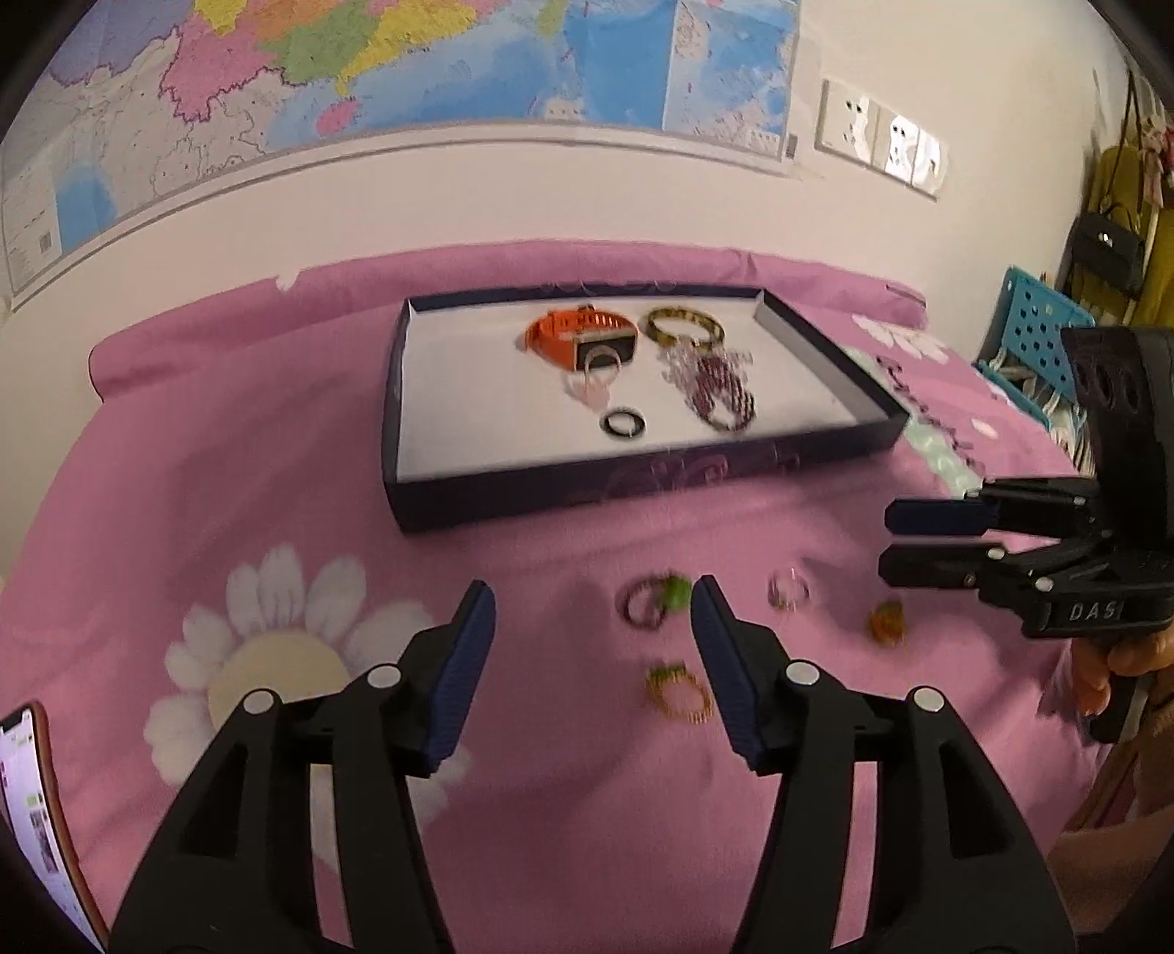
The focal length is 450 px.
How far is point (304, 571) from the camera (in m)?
0.16
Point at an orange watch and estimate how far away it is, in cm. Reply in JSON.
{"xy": [544, 336], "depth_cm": 27.2}
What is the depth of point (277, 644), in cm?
13.1
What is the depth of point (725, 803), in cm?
11.1
